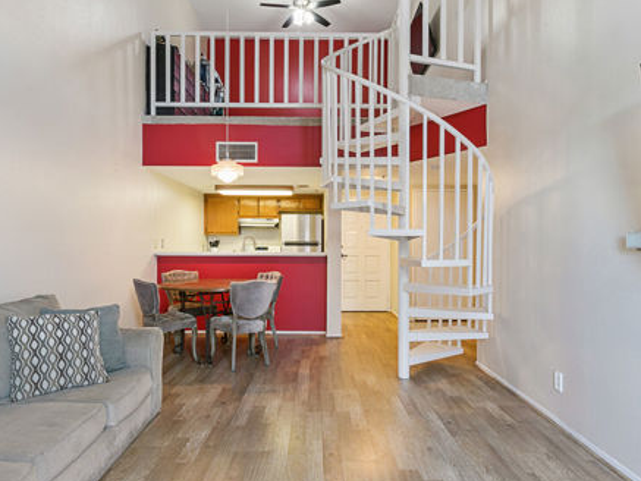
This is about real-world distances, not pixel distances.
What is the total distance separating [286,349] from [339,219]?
185cm

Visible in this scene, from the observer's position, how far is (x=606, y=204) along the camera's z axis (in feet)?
7.99

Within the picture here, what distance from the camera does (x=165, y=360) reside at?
4433 mm

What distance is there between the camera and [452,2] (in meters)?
5.06

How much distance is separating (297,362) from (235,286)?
1.09 m

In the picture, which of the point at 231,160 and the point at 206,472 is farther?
the point at 231,160

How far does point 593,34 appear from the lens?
2.56 m

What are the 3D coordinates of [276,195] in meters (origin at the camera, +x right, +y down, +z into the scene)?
(-0.82, -0.83, 7.84)

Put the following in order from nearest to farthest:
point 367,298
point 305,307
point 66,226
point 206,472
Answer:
point 206,472, point 66,226, point 305,307, point 367,298

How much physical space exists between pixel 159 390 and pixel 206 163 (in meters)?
2.73

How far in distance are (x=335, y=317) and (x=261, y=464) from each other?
130 inches

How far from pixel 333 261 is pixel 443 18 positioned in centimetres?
305

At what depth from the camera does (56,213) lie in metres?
3.19

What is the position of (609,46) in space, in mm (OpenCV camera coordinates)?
(1628, -1096, 2419)

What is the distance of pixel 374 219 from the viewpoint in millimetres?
3936

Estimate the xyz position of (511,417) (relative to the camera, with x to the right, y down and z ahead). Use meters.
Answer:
(1.36, 1.27, 3.06)

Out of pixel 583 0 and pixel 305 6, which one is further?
pixel 305 6

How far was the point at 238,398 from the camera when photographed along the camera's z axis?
3396 mm

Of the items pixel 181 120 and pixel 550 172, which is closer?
pixel 550 172

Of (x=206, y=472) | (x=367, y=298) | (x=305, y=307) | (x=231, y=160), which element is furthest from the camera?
(x=367, y=298)

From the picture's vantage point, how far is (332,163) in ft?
13.4

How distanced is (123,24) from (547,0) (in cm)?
388

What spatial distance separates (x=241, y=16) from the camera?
730cm
